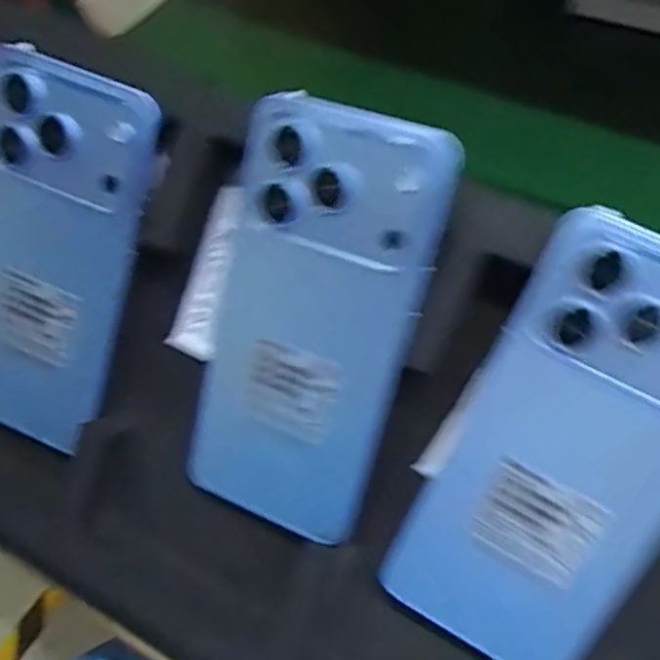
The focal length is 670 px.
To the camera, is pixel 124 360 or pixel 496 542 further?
pixel 124 360

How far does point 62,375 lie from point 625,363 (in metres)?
0.23

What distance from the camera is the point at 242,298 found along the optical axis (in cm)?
27.2

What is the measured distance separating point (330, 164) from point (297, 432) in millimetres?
104

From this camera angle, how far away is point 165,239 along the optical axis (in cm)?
28.2

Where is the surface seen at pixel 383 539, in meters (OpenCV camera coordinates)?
(0.022, 0.088, 0.274)

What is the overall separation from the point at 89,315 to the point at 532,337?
186mm

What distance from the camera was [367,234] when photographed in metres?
0.24

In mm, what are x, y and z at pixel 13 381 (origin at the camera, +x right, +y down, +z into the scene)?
(-148, 24, 311)

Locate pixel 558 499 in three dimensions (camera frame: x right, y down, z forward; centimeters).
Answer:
(8.1, 6.0, 23.4)

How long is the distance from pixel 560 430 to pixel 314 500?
0.10m

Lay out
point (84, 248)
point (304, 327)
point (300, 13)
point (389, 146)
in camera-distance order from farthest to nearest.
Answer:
point (300, 13), point (84, 248), point (304, 327), point (389, 146)

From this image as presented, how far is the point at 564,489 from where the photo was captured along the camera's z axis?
0.23 metres

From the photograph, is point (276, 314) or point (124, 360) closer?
point (276, 314)

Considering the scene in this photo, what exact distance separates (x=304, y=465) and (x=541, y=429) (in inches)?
3.68

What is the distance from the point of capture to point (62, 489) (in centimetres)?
30.5

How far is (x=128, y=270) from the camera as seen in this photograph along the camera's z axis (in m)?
0.28

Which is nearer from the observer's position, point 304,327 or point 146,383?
point 304,327

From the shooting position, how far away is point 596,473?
22.9cm

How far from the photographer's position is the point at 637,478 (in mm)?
225

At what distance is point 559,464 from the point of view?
232 mm

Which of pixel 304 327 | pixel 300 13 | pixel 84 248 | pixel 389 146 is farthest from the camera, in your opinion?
pixel 300 13

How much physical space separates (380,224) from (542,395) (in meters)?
0.08
